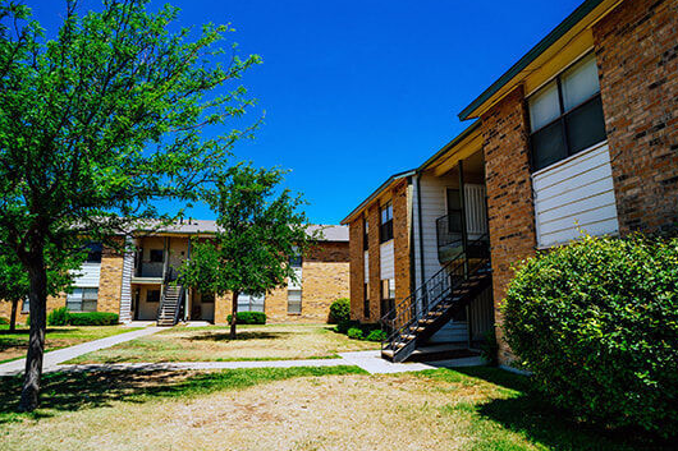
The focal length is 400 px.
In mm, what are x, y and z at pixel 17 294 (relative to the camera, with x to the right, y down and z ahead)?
(-14630, 3140, 18092)

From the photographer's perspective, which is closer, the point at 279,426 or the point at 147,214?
the point at 279,426

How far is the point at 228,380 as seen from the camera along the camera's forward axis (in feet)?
29.2

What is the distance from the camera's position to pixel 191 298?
29.0 metres

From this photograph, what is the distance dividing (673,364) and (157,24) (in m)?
8.70

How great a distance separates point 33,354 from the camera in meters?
6.58

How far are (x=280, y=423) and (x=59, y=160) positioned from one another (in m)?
5.36

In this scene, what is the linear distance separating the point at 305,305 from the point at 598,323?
81.4 ft

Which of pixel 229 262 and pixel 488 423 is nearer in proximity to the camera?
pixel 488 423

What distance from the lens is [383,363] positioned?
35.4 ft

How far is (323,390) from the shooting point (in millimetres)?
7880

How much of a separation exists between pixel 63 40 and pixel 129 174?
2.29 meters

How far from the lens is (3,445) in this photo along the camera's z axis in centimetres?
489

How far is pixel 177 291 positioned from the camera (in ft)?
92.9

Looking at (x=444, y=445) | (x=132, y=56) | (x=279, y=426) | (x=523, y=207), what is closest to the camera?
(x=444, y=445)

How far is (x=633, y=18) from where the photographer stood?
19.8 ft

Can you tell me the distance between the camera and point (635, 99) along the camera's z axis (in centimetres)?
594

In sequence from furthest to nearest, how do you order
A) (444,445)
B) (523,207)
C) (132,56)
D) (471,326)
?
(471,326)
(523,207)
(132,56)
(444,445)

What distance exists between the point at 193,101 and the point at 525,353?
6869mm

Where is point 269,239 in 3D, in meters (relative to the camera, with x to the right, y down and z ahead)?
(-3.03, 0.61, 17.36)

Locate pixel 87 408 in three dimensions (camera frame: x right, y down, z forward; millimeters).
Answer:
(-4152, 3022, 6586)

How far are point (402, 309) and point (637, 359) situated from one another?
421 inches

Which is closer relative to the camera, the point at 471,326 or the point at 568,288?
the point at 568,288
